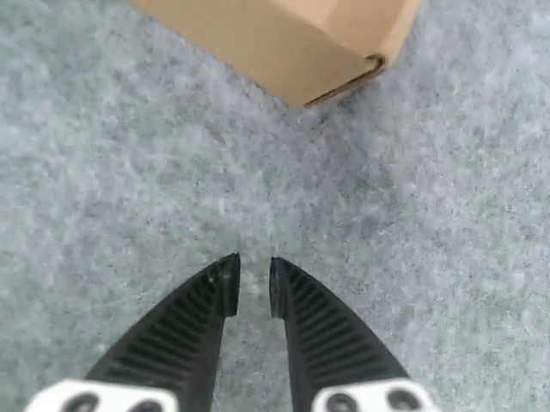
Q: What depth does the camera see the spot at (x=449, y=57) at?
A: 161 millimeters
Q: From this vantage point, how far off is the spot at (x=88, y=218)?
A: 120 millimeters
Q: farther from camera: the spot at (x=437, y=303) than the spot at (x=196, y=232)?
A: Yes
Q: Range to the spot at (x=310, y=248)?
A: 144 millimeters
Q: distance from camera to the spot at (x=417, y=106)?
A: 156 millimeters
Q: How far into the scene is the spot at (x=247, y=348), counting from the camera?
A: 138 millimeters
